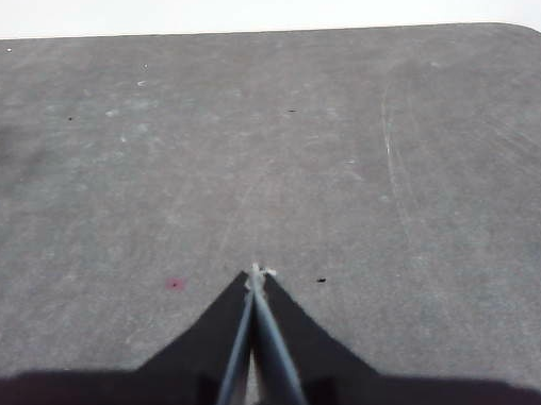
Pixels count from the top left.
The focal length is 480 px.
Q1. What is the true 3D distance from pixel (119, 170) to pixel (482, 364)? No need to be exact.
A1. About 299 mm.

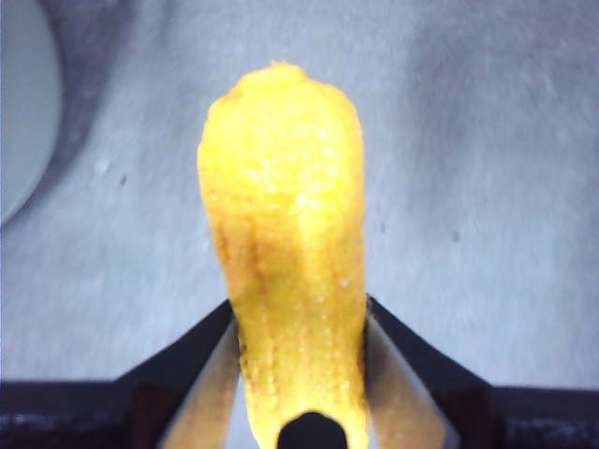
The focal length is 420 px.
Q2. What is the true 3D distance from pixel (415, 57) to pixel (36, 91)? No need to be exact.
A2. About 251 mm.

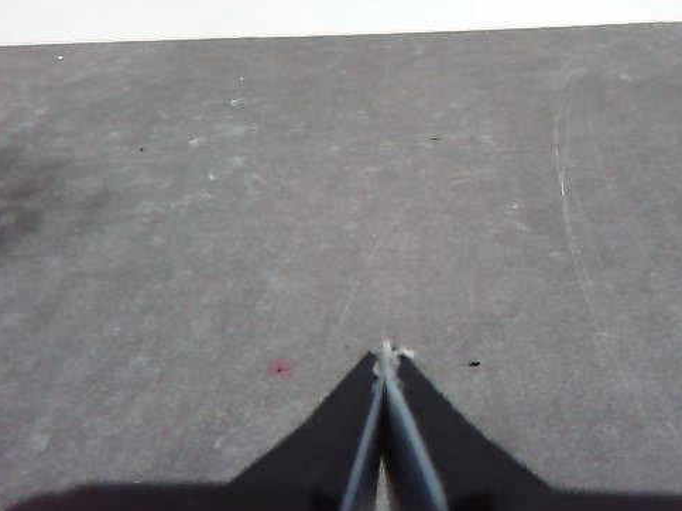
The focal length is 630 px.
Q3. What is the true 3D distance from pixel (585, 188) to pixel (61, 6)? No need to be exact.
A3. About 607 mm.

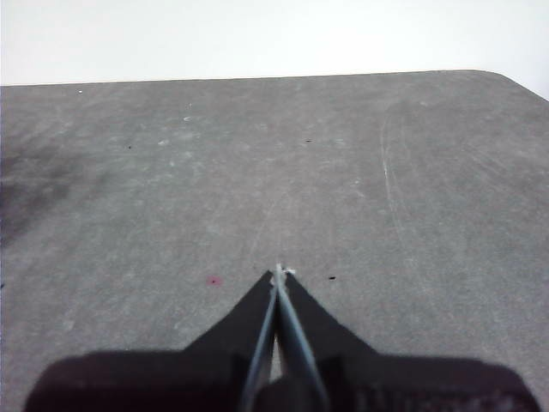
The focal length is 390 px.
Q4. What is the true 3D distance from pixel (9, 98) to pixel (266, 310)? No need to be exact.
A4. About 760 mm.

